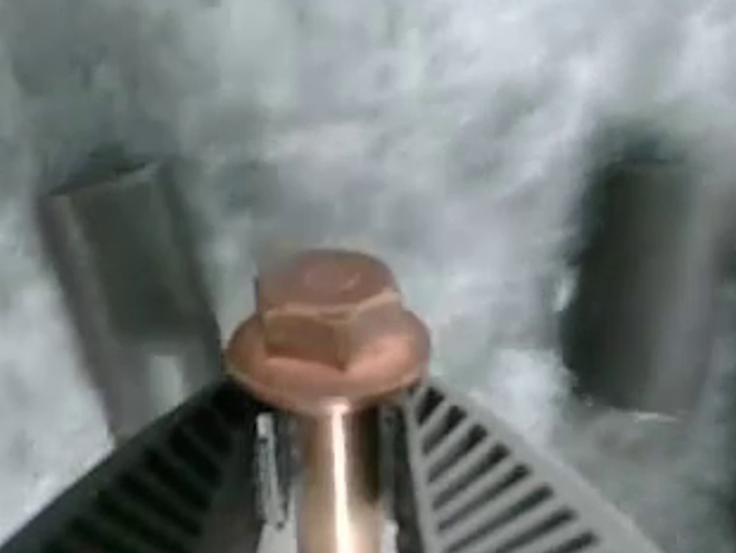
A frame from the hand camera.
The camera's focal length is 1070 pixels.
Q: I'd like the distance from the camera to the surface at column 290, row 10.
A: 0.144 meters
Q: Need depth of the dark sleeve located at column 129, row 276 from the camera.
A: 0.133 meters
Q: In this picture, how far from the camera is the copper bolt located at column 328, row 331?
A: 0.113 meters
Q: Which has the larger depth value, the surface at column 347, row 549 or the surface at column 167, row 288?
A: the surface at column 167, row 288
